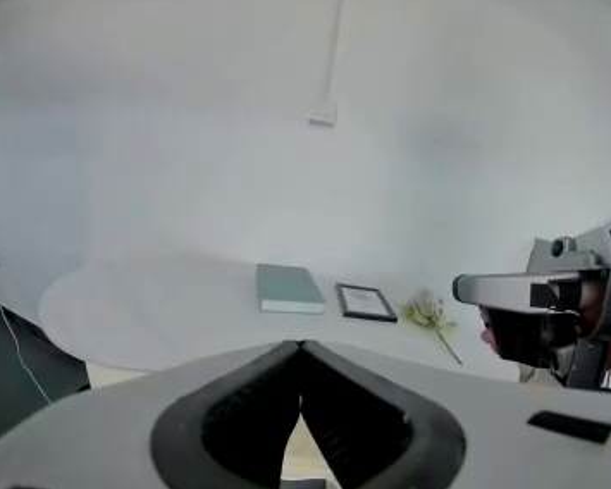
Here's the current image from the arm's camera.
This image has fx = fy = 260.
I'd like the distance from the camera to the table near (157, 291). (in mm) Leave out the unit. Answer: 627
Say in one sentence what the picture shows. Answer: A gripper's camera looks toward a white table holding a book, a framed picture and a flower, with another mechanical device at the right.
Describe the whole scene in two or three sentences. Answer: A white table with a rounded end stands in front of a plain white wall, with a teal book, a black-framed picture and a pale flower stem laid out on it. Dark gripper jaws fill the bottom center, and a black and grey mechanical device comes in from the right. A small white box with a strip running up from it is mounted on the wall.
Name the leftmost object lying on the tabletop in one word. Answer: Book
